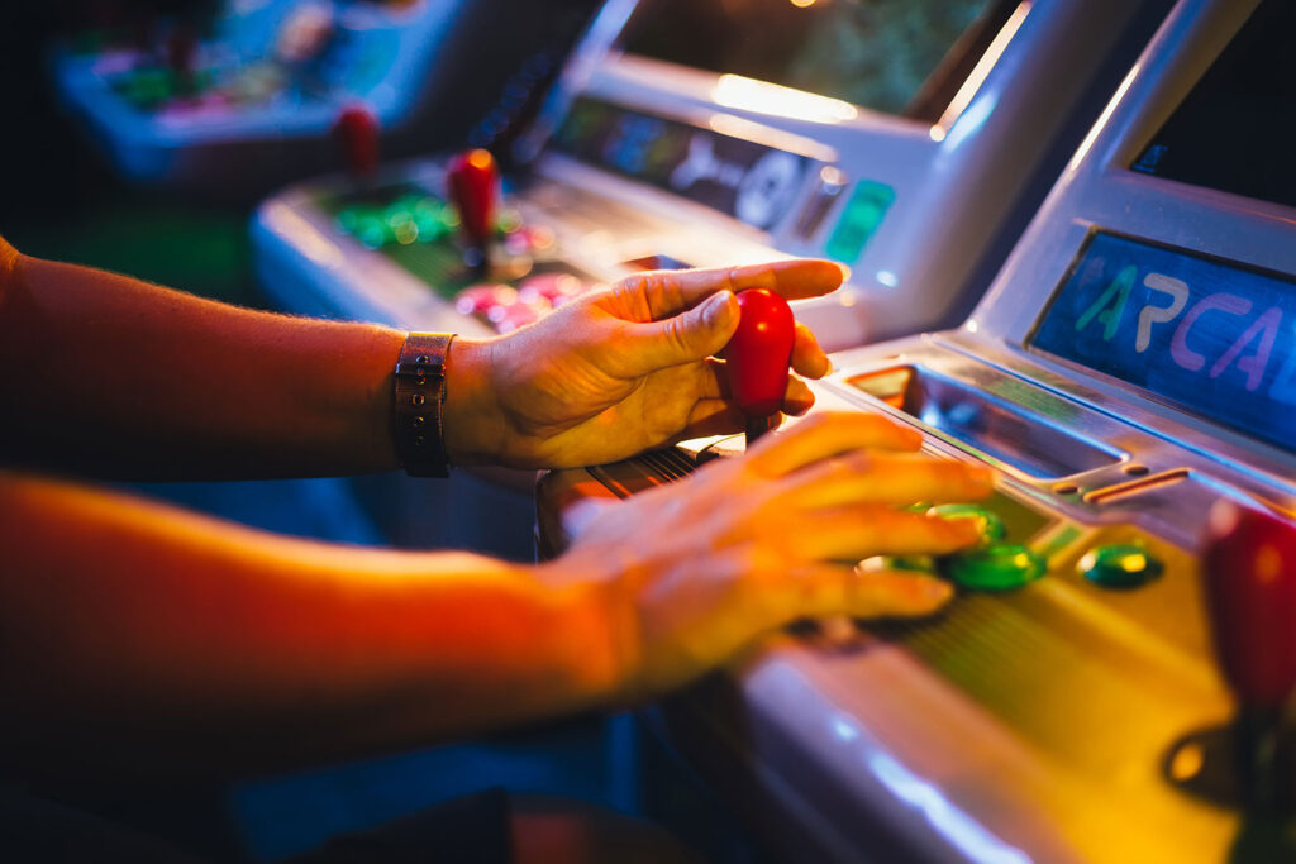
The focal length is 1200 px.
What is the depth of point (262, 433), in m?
0.550
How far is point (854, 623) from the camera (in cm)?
38.7
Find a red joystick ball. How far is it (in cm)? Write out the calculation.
Location: (760, 353)
Opposite edges: (753, 419), (765, 289)
Size in the image = √((765 - 753)² + (419 - 289)²) = 131 px
Real size ≈ 5.0 cm
Distance from the camera = focal length × real size / size in the image = 1200 × 5.0 / 131 = 45.8 cm
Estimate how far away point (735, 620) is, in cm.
37.2
